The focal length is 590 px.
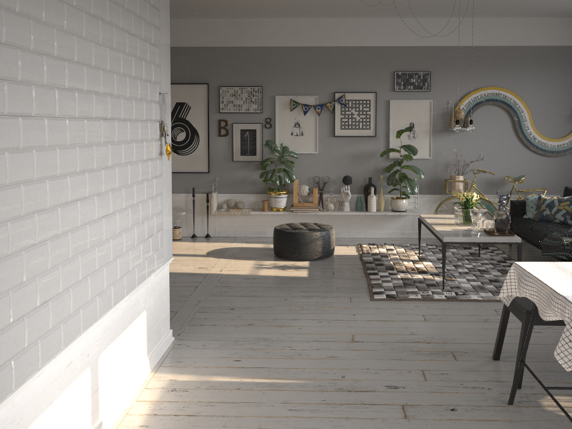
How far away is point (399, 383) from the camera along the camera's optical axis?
359 centimetres

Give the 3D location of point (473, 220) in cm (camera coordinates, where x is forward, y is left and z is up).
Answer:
(561, -179, -6)

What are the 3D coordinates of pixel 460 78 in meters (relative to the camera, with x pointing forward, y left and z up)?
(7.83, -2.37, 1.84)

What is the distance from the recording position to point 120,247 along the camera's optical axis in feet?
10.4

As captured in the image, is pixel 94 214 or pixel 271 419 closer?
pixel 94 214

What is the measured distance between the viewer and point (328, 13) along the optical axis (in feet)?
24.4

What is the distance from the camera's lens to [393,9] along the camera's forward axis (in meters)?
7.16

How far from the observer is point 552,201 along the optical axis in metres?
6.89

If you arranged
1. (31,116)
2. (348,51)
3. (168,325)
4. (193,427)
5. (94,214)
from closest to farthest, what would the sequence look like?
(31,116) < (94,214) < (193,427) < (168,325) < (348,51)

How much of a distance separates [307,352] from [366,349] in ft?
1.33

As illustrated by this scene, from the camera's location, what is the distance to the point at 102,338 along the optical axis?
10.0 ft

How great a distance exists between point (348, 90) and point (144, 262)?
505 cm

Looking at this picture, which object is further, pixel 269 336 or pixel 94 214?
pixel 269 336

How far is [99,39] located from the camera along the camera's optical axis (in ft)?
9.18

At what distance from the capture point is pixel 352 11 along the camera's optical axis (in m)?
7.31

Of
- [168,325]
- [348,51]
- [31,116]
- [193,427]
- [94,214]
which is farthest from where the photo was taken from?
[348,51]

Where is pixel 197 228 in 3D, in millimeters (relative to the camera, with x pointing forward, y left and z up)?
(8369, 1230, -189)

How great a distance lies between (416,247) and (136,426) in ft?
16.1

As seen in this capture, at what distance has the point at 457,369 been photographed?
3.79 metres

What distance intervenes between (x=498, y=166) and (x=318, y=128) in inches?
99.4

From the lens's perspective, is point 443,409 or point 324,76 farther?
point 324,76

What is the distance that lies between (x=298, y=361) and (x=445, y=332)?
4.00 ft

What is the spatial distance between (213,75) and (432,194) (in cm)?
343
